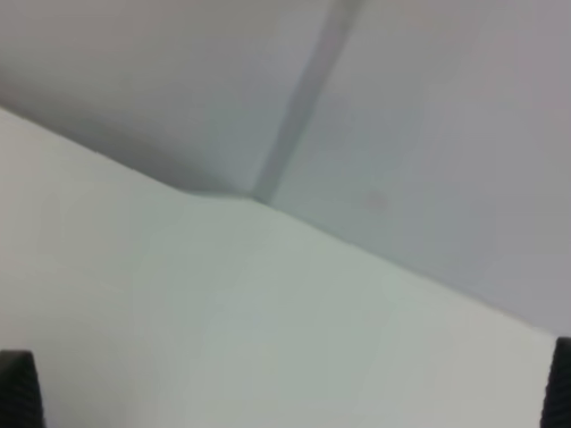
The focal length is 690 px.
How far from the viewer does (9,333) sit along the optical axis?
0.392 m

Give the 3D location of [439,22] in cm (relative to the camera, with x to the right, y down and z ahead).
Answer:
(8.4, -10.4, 38.2)

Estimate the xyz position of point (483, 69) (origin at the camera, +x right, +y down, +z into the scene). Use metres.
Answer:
(0.110, -0.080, 0.392)

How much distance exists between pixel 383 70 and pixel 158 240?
0.188m

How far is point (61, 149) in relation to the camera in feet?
1.701

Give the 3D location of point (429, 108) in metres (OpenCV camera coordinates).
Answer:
(0.086, -0.063, 0.418)

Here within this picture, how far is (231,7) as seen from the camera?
42.1 cm

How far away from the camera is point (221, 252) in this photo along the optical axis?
47.7 cm

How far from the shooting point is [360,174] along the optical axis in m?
0.470

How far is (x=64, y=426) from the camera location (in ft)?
1.128

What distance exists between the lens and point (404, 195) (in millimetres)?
468

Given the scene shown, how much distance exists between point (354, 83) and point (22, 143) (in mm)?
253

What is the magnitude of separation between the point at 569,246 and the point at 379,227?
12.4 cm

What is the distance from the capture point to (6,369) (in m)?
0.106

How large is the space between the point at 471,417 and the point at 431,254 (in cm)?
11.6

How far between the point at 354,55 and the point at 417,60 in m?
0.037

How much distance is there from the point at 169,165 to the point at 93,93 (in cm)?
7.5

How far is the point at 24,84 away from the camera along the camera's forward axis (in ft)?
1.733
